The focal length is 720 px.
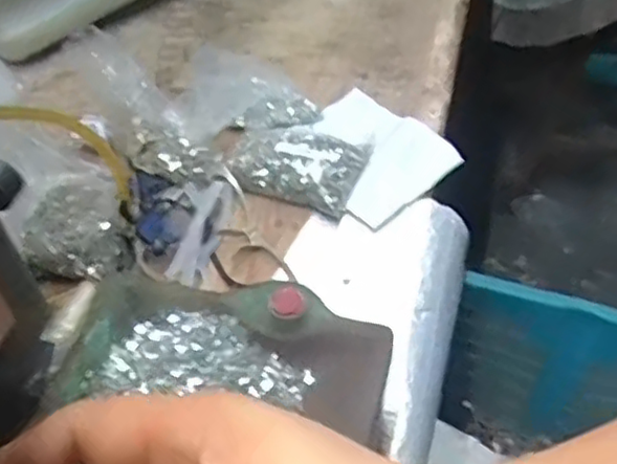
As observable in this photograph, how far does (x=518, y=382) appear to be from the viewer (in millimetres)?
1180

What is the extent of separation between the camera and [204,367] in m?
0.428

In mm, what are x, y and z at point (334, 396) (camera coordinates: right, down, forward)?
(15, 96, 422)

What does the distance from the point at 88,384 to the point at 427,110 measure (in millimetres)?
408

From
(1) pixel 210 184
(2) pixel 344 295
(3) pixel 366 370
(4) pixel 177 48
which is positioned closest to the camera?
(3) pixel 366 370

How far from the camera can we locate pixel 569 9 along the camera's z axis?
3.817ft

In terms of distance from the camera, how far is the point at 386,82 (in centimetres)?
72.7

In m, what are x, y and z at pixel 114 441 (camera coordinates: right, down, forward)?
(-0.055, 0.059, 0.201)

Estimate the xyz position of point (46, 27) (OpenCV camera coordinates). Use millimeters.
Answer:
(-265, -206, 728)

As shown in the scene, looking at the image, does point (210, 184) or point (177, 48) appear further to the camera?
point (177, 48)

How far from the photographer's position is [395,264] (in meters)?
0.557

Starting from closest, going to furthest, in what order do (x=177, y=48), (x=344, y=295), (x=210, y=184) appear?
(x=344, y=295) < (x=210, y=184) < (x=177, y=48)

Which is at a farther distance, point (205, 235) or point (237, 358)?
point (205, 235)

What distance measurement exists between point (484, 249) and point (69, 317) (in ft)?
4.610

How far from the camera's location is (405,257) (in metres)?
0.559

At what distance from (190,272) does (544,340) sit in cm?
68.7

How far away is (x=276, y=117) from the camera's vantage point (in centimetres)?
67.2

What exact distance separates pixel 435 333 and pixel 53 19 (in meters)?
0.497

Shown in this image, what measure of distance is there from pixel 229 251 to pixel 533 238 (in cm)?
126.6

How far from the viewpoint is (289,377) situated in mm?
425

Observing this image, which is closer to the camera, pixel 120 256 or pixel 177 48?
pixel 120 256

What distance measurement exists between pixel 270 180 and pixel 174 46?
267mm

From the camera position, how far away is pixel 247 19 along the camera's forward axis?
2.676ft
